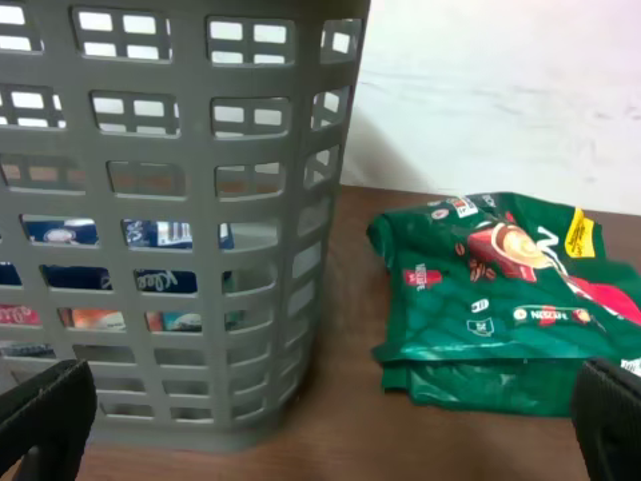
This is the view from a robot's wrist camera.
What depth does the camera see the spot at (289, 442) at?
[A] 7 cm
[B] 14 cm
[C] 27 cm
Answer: C
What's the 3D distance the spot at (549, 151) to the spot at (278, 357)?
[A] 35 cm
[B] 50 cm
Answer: B
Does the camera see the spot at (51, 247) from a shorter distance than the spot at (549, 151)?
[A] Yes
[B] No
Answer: A
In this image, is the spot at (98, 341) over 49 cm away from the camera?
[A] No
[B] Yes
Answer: A
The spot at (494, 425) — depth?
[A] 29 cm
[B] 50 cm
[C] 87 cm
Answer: A
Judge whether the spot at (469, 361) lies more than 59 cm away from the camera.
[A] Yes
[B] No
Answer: B
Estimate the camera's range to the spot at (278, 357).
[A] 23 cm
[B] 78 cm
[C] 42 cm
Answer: A
